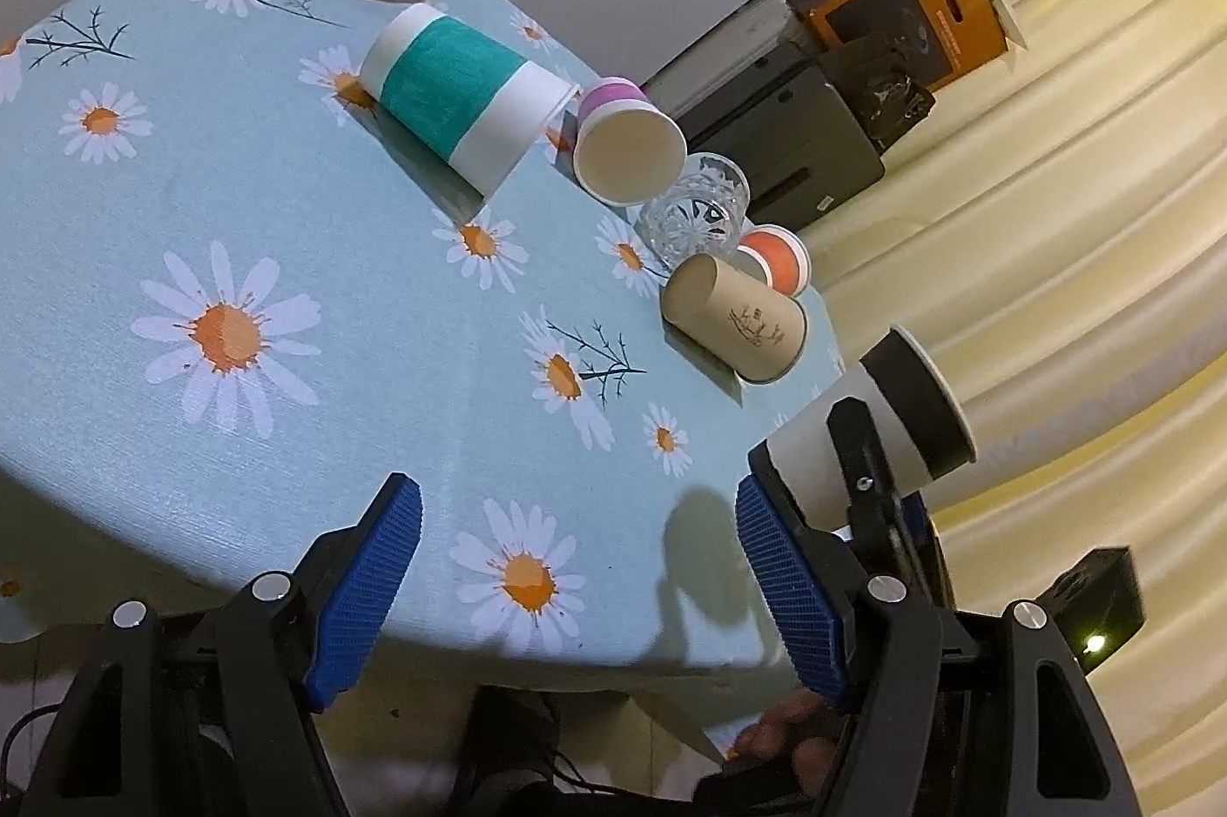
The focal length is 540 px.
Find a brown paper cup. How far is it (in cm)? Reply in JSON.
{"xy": [737, 317], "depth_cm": 32.9}
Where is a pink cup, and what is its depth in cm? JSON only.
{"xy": [630, 152], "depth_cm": 34.1}
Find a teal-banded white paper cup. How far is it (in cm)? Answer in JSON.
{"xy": [451, 85], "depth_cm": 21.5}
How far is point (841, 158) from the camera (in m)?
1.200
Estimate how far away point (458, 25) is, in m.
0.218
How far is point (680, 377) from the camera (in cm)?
33.4
